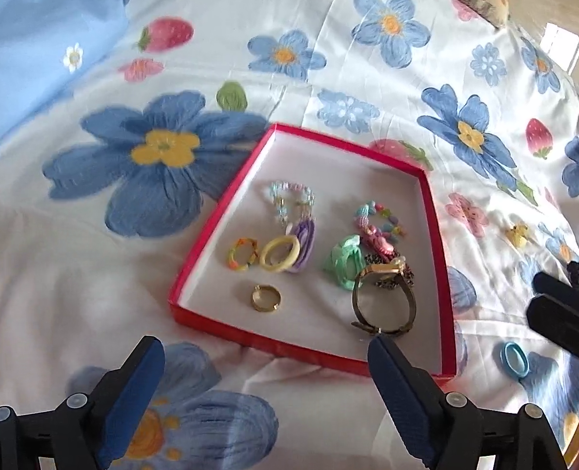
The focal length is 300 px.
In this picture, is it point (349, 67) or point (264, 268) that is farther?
point (349, 67)

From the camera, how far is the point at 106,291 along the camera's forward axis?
8.98 inches

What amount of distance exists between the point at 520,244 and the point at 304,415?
1.623 ft

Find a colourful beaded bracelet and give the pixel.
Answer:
[378, 217]

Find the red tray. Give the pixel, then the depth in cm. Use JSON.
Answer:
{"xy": [437, 237], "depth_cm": 34.4}

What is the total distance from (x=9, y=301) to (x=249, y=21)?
1.990 feet

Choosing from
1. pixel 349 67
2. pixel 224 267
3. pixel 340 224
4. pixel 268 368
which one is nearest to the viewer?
pixel 268 368

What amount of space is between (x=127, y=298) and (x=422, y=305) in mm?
280

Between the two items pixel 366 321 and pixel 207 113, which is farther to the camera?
pixel 207 113

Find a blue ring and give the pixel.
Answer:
[513,359]

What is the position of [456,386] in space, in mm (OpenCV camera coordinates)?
(162, 138, 233)

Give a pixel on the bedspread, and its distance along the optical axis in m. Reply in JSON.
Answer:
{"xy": [17, 266], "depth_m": 0.213}

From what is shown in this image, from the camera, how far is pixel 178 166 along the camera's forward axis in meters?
0.335

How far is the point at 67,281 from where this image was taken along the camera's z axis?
225 mm

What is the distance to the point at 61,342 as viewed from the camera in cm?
19.2

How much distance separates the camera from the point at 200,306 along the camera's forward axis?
239 mm

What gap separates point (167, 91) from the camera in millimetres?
428

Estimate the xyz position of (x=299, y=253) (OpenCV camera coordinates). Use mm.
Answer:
(9, 18, 290)

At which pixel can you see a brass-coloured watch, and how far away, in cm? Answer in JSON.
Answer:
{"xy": [381, 300], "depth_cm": 28.1}

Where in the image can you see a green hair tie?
(343, 261)

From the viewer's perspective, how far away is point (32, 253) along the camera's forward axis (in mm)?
227

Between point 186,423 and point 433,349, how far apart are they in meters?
0.228

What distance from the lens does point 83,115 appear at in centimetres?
36.5
